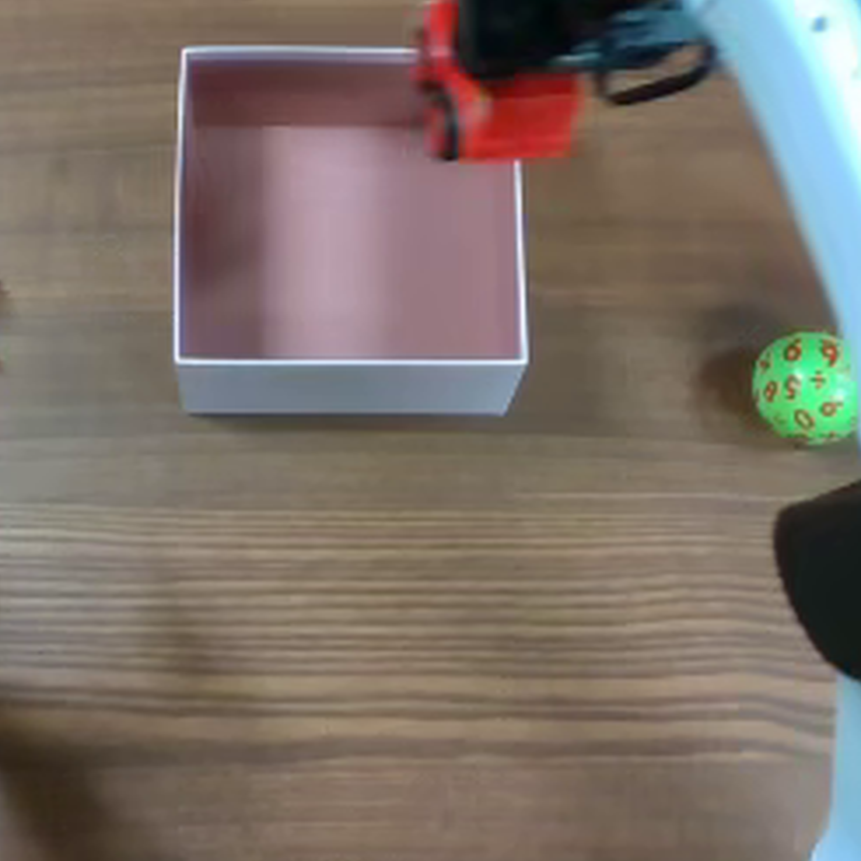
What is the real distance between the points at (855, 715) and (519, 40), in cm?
29.7
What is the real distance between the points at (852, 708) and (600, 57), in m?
0.281
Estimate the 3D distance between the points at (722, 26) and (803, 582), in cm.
19.4
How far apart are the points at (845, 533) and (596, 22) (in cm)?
23.8
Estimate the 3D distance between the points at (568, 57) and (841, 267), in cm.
19.9
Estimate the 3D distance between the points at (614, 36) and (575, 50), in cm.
1.8
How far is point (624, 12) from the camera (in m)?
0.625
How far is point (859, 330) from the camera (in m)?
0.505
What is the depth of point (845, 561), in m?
0.520
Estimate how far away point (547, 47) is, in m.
0.658
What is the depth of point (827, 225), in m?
0.503
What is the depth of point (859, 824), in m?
0.642
